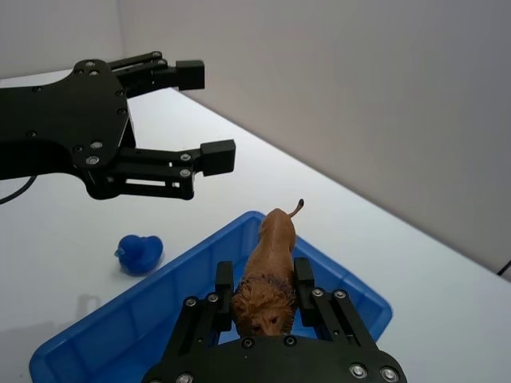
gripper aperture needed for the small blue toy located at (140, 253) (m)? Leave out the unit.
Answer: 0.05
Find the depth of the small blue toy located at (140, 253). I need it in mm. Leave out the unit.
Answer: 352
